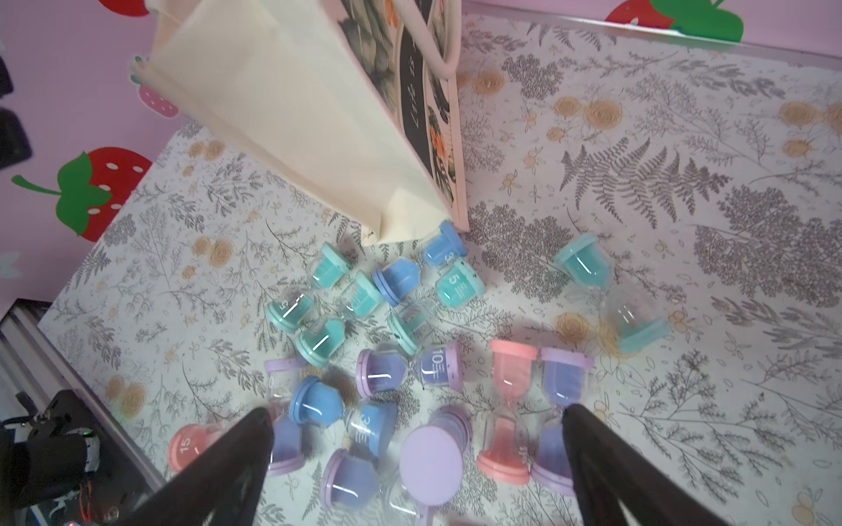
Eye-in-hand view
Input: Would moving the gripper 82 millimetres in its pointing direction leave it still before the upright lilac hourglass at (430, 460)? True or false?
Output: false
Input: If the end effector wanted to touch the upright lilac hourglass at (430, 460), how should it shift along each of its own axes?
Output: right: 9 millimetres, down: 118 millimetres and forward: 60 millimetres
